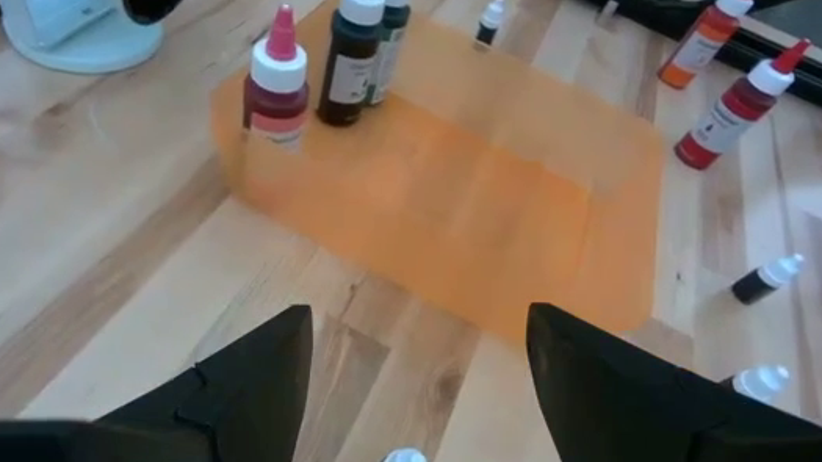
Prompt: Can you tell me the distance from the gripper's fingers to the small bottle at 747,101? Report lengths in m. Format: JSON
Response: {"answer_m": 0.435}

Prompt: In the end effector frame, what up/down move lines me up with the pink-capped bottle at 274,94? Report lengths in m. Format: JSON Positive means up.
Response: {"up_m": 0.038}

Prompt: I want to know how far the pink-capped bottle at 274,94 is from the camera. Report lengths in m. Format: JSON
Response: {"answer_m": 0.253}

